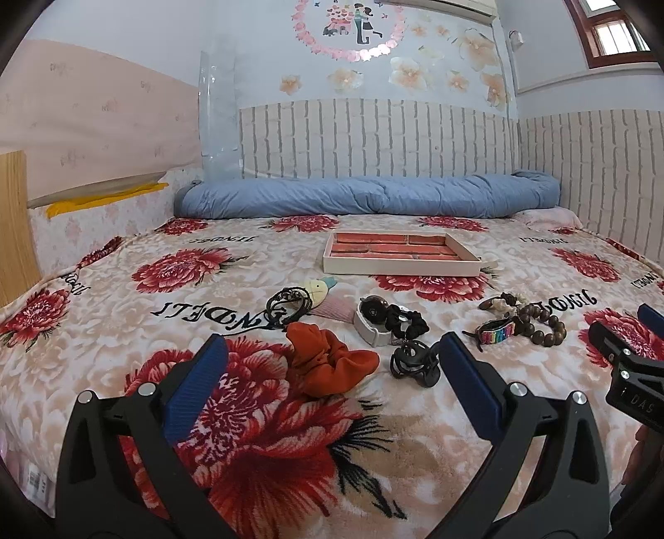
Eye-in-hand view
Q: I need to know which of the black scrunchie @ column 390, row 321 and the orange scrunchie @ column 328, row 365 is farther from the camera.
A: The black scrunchie
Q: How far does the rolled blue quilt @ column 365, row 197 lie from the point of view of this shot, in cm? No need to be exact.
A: 106 centimetres
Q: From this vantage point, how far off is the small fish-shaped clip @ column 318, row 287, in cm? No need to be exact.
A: 38 centimetres
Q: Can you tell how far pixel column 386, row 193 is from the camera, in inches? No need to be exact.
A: 42 inches
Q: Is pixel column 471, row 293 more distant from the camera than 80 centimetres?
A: No
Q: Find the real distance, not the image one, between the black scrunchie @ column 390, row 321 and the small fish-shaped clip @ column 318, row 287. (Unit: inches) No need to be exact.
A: 5 inches
